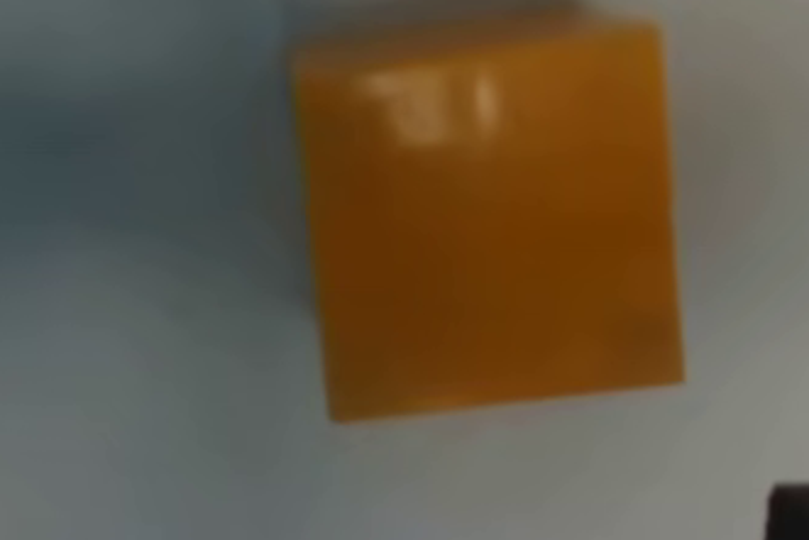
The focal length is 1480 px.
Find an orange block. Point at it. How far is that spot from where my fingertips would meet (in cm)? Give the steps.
Where the fingertips would meet: pixel (301, 536), depth ~ 12.4 cm
Orange block: pixel (487, 160), depth ~ 16.3 cm
Forward = object depth - fingertip depth = 16.3 - 12.4 = 3.9 cm
Right of the fingertips ~ 2.2 cm
Down from the fingertips ~ -3.2 cm
Straight-line distance = sqrt(forward**2 + right**2 + down**2) = sqrt(3.9**2 + 2.2**2 + (-3.2)**2) = 5.5 cm
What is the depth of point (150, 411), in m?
0.209
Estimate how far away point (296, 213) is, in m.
0.205
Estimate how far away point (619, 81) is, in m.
0.161
